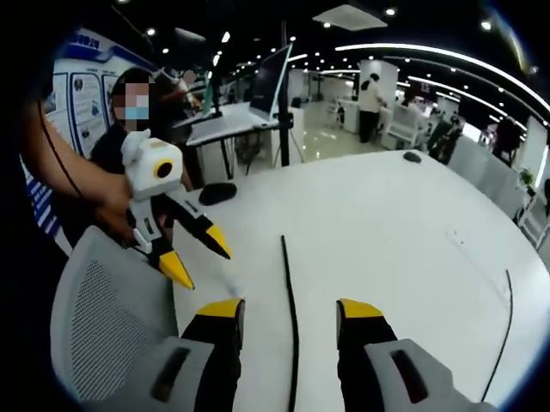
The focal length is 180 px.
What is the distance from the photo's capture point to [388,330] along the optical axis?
0.206 ft

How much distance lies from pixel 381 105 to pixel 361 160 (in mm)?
3093

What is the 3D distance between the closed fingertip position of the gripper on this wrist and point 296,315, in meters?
0.126

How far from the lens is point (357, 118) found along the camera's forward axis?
126.22 inches

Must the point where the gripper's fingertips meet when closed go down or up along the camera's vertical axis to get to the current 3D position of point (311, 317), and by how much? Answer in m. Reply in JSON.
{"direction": "down", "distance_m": 0.082}

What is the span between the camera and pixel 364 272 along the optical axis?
0.884 feet

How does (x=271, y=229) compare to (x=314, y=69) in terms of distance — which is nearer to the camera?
(x=271, y=229)

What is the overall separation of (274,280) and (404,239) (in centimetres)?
27.7

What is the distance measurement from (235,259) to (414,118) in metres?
2.939

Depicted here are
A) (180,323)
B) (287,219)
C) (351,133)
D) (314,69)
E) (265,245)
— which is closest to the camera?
(180,323)

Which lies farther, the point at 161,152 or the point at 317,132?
the point at 317,132

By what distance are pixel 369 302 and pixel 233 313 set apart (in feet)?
0.745

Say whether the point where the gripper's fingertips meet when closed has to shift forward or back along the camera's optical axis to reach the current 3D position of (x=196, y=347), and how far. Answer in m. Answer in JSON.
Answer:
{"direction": "back", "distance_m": 0.074}

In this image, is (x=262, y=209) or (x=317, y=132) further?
(x=317, y=132)

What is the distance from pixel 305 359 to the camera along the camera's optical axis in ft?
0.561

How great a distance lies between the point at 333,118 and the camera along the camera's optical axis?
4.124 meters

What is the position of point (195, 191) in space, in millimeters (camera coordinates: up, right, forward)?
(61, -250, 477)

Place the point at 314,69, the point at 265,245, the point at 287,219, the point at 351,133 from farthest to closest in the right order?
the point at 314,69 > the point at 351,133 > the point at 287,219 > the point at 265,245

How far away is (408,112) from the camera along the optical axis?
188.2 cm

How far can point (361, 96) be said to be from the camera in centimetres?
269.4

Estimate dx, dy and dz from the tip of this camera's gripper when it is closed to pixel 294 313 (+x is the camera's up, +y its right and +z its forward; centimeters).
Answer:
(-7.8, 1.2, 9.8)

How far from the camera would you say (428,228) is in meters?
0.336

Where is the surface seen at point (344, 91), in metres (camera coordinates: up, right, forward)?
(3.704, 1.870, 4.397)

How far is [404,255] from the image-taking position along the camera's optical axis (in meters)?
0.287

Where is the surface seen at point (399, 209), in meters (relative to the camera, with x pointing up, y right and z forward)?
(0.010, 0.299, 0.398)

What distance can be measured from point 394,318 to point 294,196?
34.5 cm

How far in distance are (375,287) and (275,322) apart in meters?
0.163
